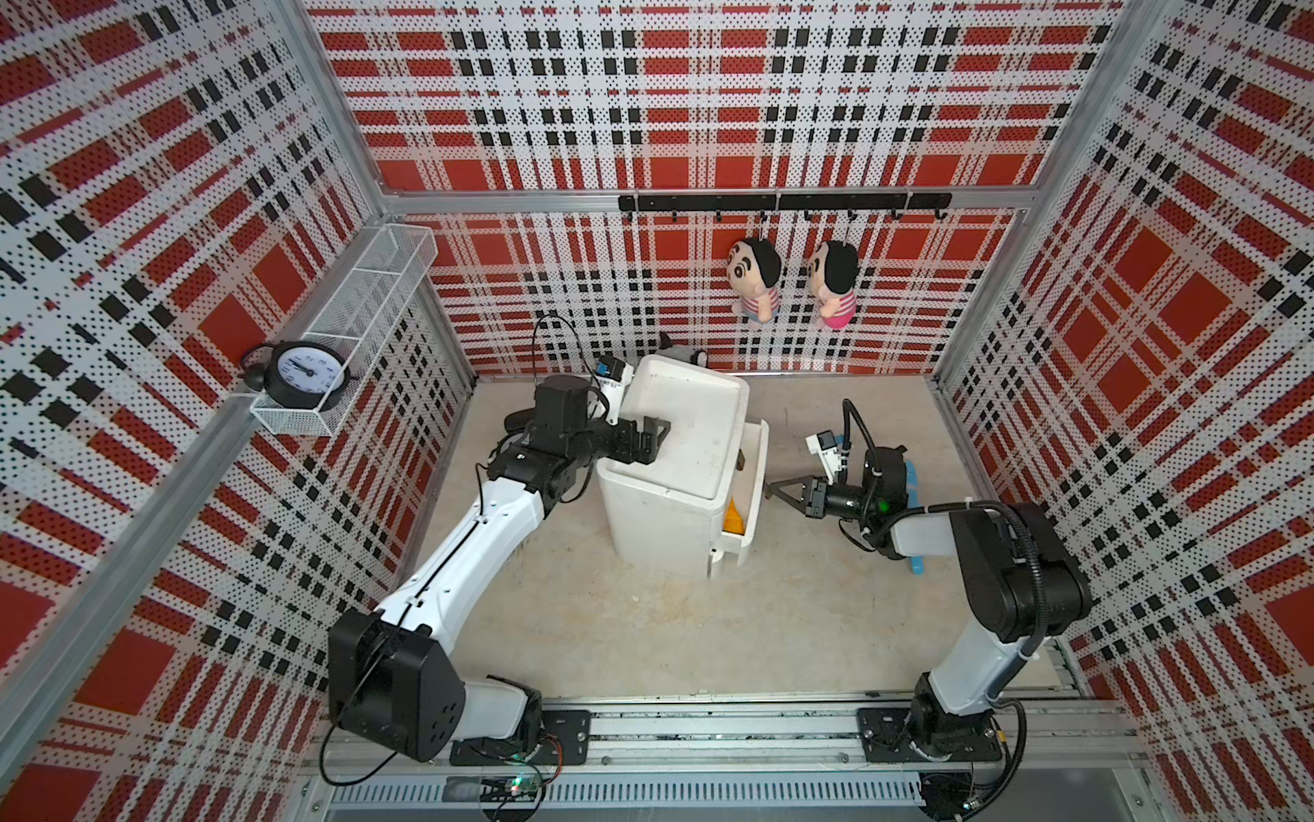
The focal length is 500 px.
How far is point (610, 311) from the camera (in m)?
1.149
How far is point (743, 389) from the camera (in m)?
0.877
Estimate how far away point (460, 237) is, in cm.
98.7
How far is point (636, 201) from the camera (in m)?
0.896
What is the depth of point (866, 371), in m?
1.271
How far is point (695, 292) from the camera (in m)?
1.108
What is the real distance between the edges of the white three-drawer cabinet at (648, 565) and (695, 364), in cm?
38.2
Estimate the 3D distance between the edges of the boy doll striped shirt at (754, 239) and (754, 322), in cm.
16.1
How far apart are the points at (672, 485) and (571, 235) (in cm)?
56.5
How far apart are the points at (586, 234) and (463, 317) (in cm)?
36.5
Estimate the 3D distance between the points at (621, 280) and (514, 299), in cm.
24.5
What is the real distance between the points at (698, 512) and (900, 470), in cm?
31.3
